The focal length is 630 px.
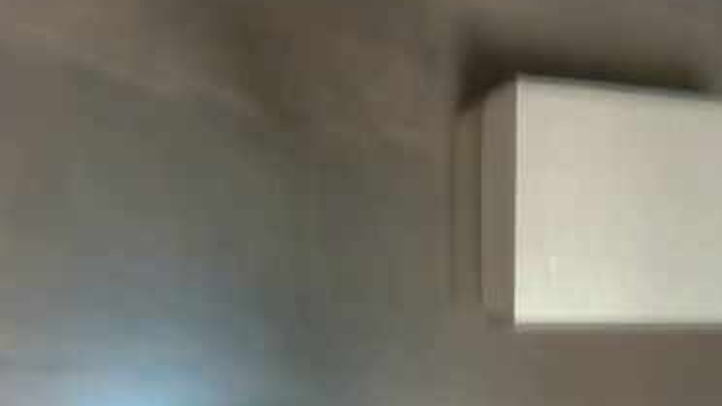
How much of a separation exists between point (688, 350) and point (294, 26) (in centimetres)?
38.8

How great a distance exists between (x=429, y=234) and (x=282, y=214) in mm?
105

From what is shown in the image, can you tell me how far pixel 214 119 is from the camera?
424mm

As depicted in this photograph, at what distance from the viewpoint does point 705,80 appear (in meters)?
0.513

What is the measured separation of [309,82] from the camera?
0.441 metres

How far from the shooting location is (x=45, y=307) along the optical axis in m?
0.390

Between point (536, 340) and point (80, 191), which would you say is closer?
point (80, 191)

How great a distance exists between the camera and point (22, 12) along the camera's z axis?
0.404 metres

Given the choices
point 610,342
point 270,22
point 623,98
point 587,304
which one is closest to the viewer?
point 587,304

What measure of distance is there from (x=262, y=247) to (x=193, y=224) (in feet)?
0.158

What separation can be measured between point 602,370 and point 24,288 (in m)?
0.407

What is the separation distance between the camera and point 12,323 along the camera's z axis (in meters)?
0.385

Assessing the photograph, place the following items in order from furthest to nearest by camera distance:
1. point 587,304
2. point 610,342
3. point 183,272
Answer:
1. point 610,342
2. point 183,272
3. point 587,304

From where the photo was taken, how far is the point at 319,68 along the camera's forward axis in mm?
444

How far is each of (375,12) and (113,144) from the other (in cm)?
20.2

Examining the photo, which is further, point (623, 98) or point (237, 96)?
point (237, 96)

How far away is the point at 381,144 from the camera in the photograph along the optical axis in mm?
448

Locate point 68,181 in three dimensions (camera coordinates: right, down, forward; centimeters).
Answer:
(-18.6, -1.3, 40.1)

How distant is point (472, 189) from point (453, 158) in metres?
0.027

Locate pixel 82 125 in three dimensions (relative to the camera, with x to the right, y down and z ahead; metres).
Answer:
(-0.179, -0.049, 0.406)

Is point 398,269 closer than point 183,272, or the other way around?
point 183,272

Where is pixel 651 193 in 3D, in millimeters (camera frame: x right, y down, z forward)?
(170, -5, 370)

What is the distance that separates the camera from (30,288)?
0.389 meters
